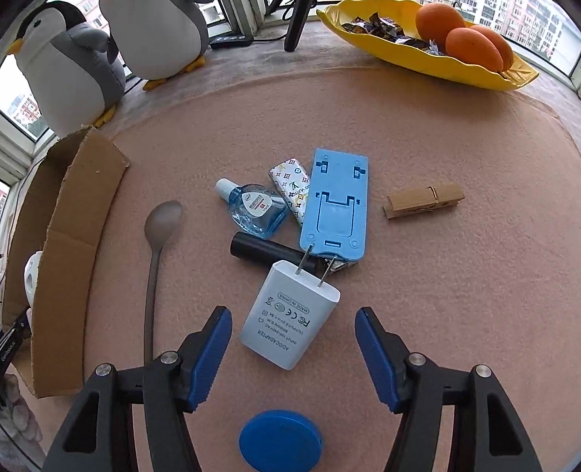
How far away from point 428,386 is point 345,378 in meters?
0.074

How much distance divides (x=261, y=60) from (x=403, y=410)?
33.6cm

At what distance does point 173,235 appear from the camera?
0.554 feet

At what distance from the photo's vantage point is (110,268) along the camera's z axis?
0.171 meters

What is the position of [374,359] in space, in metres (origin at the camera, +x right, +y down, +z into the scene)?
(0.033, 0.048, 0.082)

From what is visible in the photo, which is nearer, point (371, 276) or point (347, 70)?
point (371, 276)

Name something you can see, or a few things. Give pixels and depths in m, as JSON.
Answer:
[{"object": "white charger", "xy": [287, 321], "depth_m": 0.109}]

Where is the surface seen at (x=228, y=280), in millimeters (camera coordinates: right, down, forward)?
(-40, 29, 151)

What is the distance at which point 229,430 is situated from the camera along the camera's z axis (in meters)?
0.116

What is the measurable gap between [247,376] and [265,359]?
0.66 inches

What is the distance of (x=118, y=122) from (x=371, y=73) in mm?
338

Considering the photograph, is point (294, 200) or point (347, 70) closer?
point (294, 200)

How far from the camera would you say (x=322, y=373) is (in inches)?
4.85

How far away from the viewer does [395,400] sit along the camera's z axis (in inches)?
2.27

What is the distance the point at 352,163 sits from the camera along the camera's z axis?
0.154m

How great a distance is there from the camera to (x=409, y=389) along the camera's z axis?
6.0 centimetres

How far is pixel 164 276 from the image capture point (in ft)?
0.523

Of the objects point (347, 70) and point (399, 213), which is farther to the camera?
point (347, 70)
